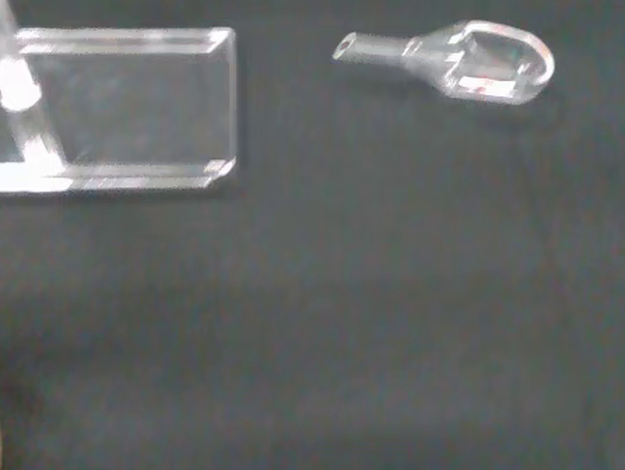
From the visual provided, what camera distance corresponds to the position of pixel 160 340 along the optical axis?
13.40 inches

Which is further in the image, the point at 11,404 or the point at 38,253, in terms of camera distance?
the point at 38,253

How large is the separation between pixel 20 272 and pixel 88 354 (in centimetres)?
5.1

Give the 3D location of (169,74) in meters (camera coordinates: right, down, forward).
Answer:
(-0.071, -0.080, 0.425)

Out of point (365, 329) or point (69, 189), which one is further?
point (69, 189)

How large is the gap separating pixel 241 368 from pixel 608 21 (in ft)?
0.909

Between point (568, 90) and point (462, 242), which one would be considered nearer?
point (462, 242)

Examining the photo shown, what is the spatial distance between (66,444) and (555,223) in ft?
0.728

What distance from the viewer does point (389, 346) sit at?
0.340 metres

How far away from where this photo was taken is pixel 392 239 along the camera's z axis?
0.370 metres

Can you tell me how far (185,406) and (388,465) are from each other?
0.079 metres

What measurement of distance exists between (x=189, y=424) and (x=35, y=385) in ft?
0.202

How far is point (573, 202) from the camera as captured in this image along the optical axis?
38.4cm

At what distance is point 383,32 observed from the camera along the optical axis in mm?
448

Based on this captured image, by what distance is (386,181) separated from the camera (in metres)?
0.389

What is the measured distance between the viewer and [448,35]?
0.429 meters

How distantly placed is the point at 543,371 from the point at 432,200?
0.091 metres

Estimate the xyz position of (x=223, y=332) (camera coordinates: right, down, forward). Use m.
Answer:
(-0.036, 0.039, 0.343)

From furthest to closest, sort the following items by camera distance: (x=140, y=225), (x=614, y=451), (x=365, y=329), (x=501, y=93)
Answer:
(x=501, y=93) > (x=140, y=225) > (x=365, y=329) > (x=614, y=451)

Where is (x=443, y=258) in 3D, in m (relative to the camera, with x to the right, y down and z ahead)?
(0.056, 0.010, 0.365)

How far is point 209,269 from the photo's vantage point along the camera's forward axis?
360 millimetres

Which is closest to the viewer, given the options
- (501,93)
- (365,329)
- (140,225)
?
(365,329)

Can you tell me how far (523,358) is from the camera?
13.32 inches
